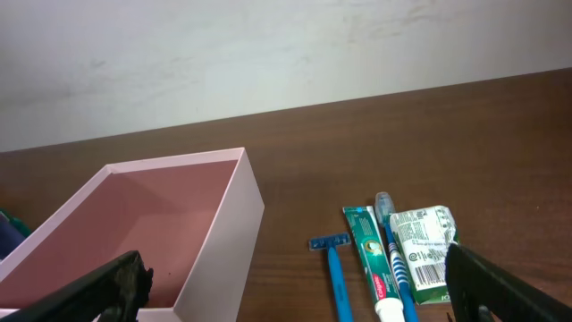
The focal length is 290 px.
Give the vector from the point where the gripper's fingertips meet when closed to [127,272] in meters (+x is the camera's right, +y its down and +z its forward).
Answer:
(-0.043, -0.004, -0.015)

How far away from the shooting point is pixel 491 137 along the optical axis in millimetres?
400

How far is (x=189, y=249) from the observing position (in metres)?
0.34

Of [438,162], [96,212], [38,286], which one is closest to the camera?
[38,286]

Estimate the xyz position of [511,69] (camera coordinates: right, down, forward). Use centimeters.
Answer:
(42.1, -16.7, 53.0)

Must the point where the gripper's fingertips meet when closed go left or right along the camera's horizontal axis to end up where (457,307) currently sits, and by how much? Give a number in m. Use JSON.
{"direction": "right", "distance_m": 0.049}

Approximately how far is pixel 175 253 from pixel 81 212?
4.52 inches

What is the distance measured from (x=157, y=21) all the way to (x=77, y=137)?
0.41 metres

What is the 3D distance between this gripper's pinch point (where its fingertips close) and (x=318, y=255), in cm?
21.5

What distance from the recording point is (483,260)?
0.248 feet

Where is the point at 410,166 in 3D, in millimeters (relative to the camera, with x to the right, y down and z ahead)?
(169, 9, 385)

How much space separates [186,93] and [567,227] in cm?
64.7

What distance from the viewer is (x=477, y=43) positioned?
0.51m

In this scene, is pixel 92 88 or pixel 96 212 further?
pixel 92 88

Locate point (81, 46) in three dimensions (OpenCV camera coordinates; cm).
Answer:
(-43.3, -24.3, 61.6)

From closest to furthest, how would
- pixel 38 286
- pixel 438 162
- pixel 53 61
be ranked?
pixel 38 286 → pixel 438 162 → pixel 53 61

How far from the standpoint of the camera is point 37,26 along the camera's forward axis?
605 millimetres

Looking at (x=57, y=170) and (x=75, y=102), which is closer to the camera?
(x=57, y=170)

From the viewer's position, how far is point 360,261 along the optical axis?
281 millimetres

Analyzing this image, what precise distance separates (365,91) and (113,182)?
1.557 feet

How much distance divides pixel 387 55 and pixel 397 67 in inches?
1.26

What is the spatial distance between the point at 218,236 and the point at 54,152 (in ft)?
2.40

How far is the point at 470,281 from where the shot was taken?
74mm

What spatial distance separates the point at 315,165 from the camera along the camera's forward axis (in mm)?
435

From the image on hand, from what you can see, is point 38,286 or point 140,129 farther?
point 140,129

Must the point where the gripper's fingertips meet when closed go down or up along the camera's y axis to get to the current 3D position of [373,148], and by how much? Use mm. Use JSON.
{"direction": "up", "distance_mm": 53}

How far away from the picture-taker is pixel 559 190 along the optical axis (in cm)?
29.9
